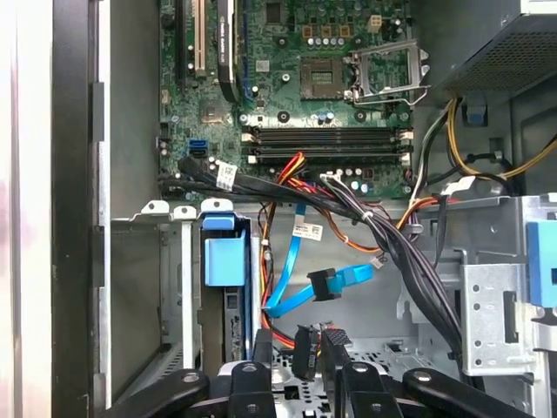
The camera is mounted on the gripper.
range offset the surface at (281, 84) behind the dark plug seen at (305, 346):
17.5cm
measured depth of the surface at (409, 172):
32.4cm
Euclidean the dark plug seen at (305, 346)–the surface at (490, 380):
13.6cm
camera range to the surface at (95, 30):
18.3cm
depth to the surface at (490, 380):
21.3cm
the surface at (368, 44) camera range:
34.0cm
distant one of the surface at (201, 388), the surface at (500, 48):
the surface at (500, 48)
